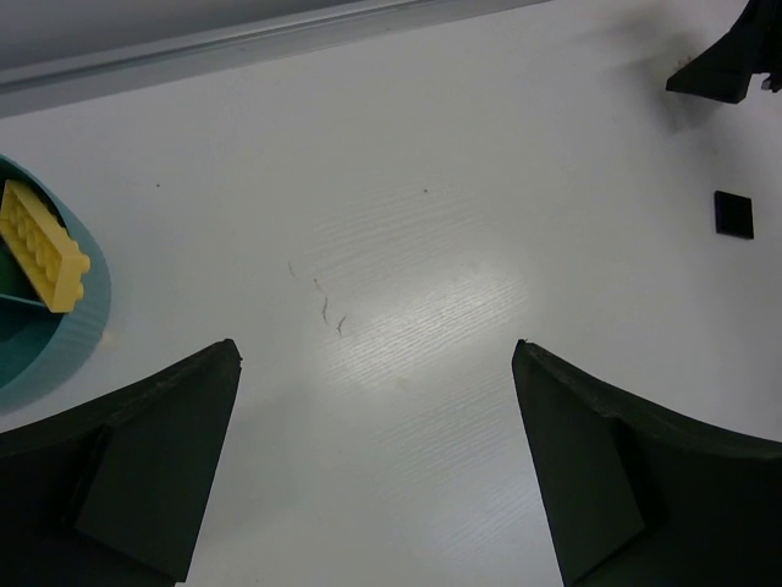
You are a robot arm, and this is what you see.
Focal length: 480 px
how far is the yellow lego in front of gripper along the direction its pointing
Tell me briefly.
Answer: The yellow lego: 10.0 cm.
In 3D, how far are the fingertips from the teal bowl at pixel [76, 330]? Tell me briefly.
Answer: About 20.8 cm straight-line.
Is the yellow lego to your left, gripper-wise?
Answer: Yes.
